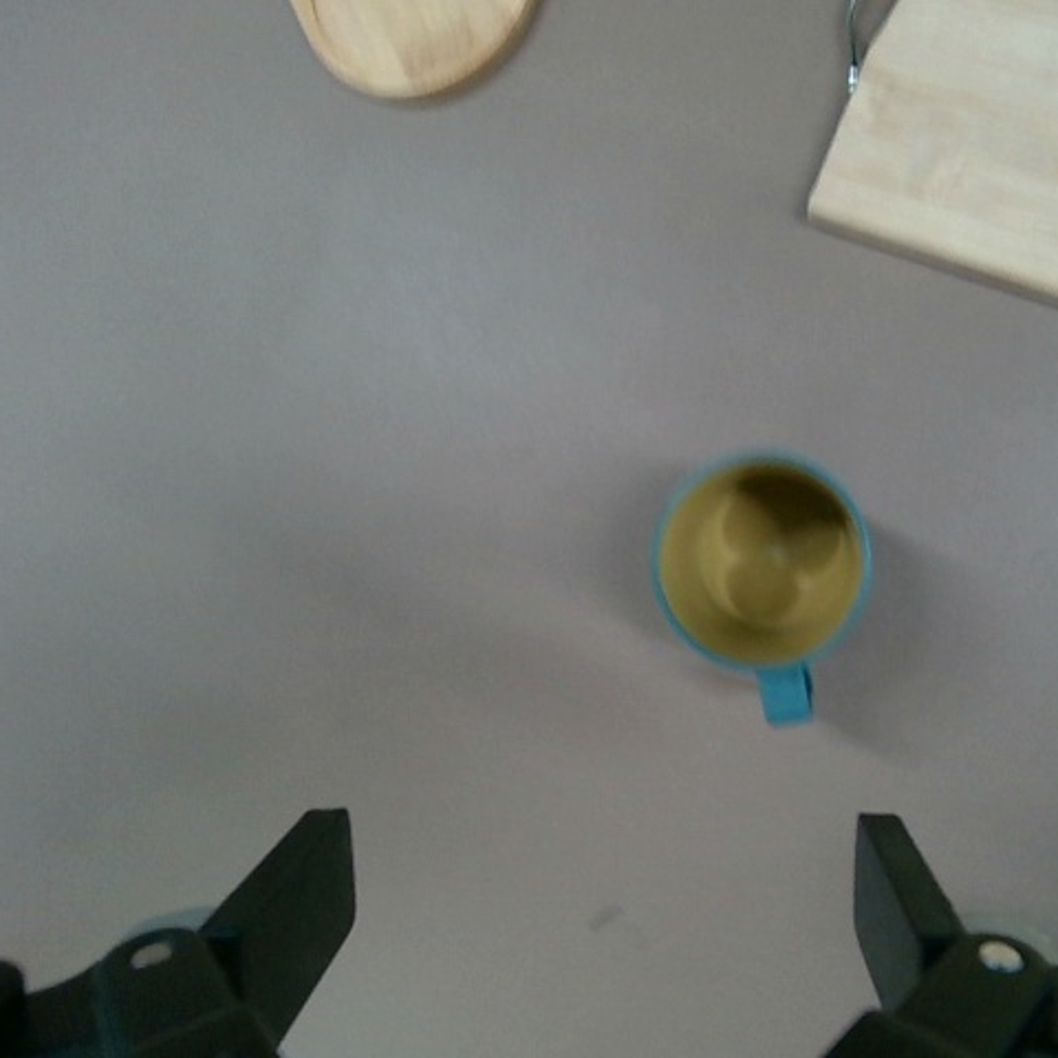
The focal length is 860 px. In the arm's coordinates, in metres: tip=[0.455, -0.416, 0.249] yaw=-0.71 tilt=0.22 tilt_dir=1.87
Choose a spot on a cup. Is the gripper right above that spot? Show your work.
Cup: pixel (761, 563)
Going straight down, the gripper lands at: (737, 680)
Gap right in the image ≈ 0.013 m
Gap up in the image ≈ 0.057 m
Image right, in the arm's axes = (cos(yaw), sin(yaw)) = (cos(-0.71), sin(-0.71)) = (0.758, -0.652)
Image up, in the arm's axes = (-sin(yaw), cos(yaw)) = (0.652, 0.758)
Move = gap right × image right + gap up × image up = 0.013 × (0.758, -0.652) + 0.057 × (0.652, 0.758) = (0.047, 0.035) m
Goal = tip + move = (0.455, -0.416) + (0.047, 0.035) = (0.502, -0.381) m
Distance to move = √(0.047² + 0.035²) = 0.059 m
Lined up (within 0.02 m)? 0.059 ≥ 0.02, so no
